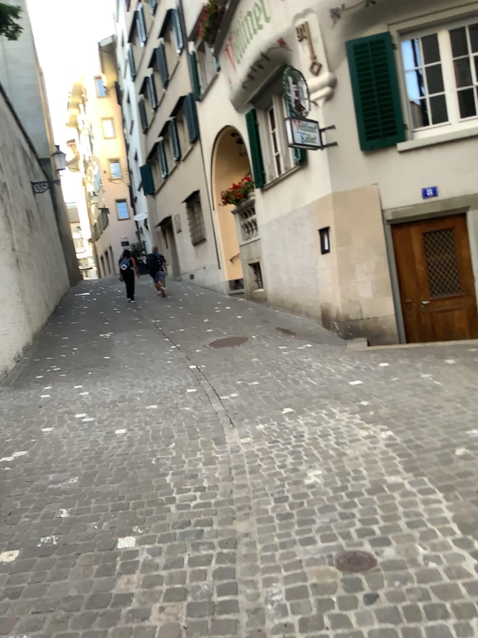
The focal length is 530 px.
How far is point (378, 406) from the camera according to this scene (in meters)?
4.48

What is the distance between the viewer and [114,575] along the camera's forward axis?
2385 millimetres

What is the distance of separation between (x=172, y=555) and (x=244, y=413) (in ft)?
7.46

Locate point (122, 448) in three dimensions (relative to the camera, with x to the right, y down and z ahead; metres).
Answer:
(-0.92, 1.08, 4.18)

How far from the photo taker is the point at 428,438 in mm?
3566

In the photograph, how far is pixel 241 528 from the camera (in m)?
2.69

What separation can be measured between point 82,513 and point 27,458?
1.32 meters

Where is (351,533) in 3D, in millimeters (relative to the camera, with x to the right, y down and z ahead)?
(530, 1035, 2475)

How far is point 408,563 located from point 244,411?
2.72 m

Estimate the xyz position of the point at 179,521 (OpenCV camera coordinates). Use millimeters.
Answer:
(-316, 1124, 2846)

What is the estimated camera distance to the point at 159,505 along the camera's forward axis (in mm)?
3059

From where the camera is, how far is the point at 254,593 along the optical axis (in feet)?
7.14

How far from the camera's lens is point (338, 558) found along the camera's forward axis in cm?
227

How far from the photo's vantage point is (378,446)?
3549 millimetres

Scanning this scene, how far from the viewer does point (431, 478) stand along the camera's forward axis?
2930mm

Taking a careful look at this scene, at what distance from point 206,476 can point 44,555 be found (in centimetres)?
114
